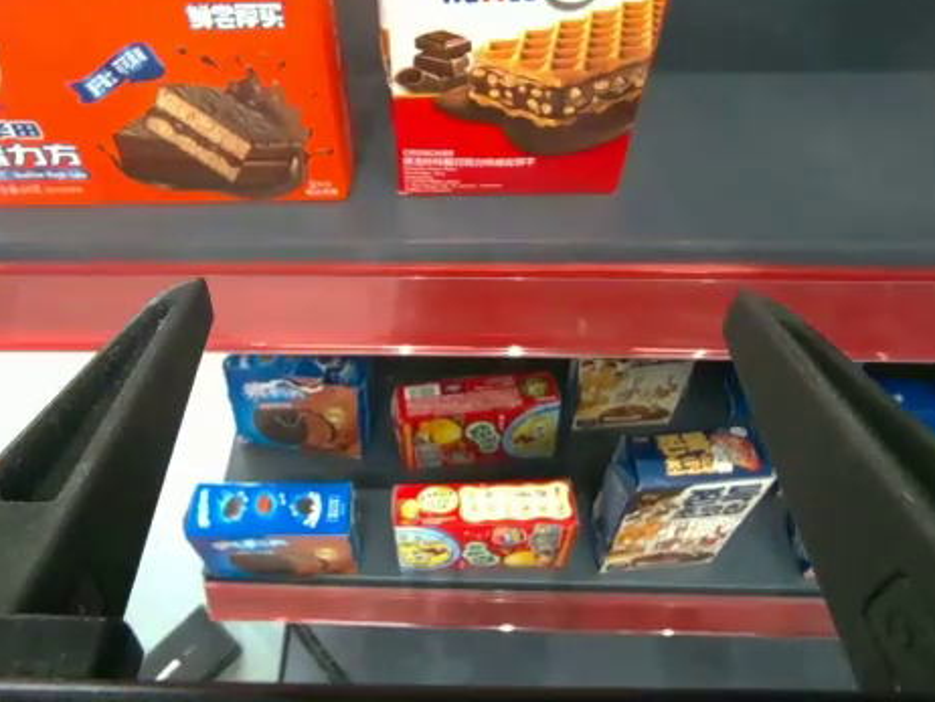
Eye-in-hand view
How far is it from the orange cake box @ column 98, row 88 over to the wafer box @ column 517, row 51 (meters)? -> 0.154 meters.
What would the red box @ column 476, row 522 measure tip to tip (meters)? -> 0.141 meters.
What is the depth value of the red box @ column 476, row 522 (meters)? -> 0.524 meters.
